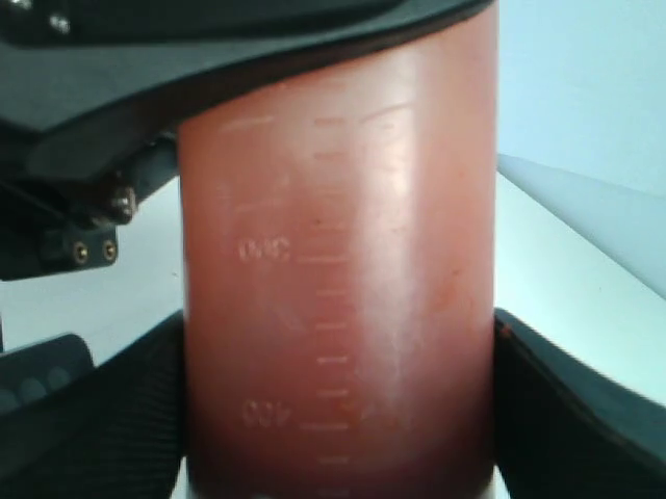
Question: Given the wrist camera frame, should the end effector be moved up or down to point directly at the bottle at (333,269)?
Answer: Up.

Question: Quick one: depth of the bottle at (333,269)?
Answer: Approx. 3.3in.

